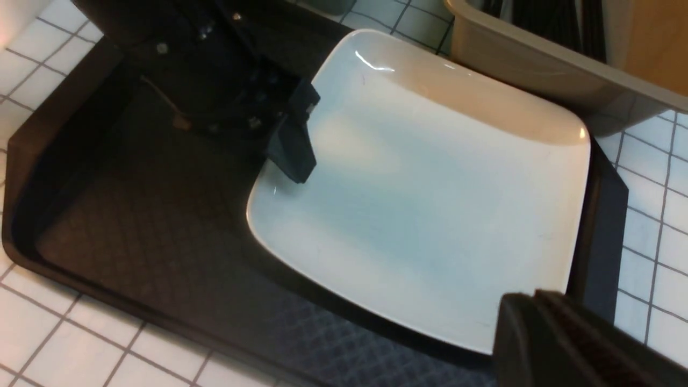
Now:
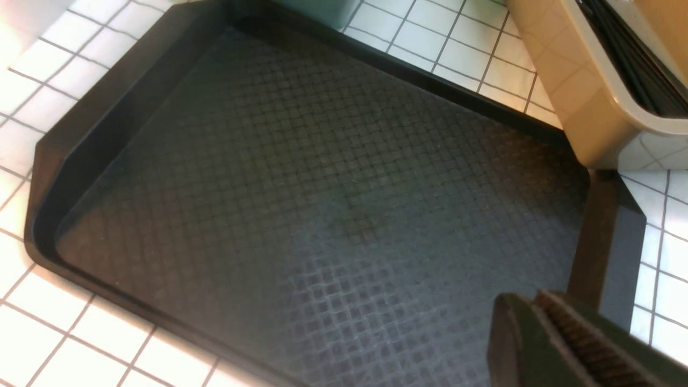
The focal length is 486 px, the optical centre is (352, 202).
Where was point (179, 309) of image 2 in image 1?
[167, 301]
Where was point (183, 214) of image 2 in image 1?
[167, 205]
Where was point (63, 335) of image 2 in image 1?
[49, 332]
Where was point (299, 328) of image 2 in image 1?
[290, 317]
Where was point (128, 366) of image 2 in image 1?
[117, 361]
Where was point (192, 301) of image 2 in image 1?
[180, 293]
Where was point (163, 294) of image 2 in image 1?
[150, 287]
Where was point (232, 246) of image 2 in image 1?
[219, 236]
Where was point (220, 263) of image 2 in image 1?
[208, 254]
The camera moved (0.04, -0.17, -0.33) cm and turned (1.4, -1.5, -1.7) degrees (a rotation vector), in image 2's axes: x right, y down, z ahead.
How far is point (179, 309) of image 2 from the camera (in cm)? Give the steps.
In image 1: (167, 301)
Lens distortion: small
With the camera's turn undone = (167, 301) rotated by (-1.4, 1.5, 1.7) degrees = (178, 307)
Parallax in y = 307 - 309 = -2 px, too small to triangulate
Depth by eye ≈ 33.6 cm
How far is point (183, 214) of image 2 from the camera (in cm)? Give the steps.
In image 1: (167, 205)
Lens distortion: small
With the camera's turn undone = (167, 205) rotated by (-1.4, 1.5, 1.7) degrees = (181, 212)
Parallax in x = 181 - 183 = -2 px, too small to triangulate
Depth by eye ≈ 36.7 cm
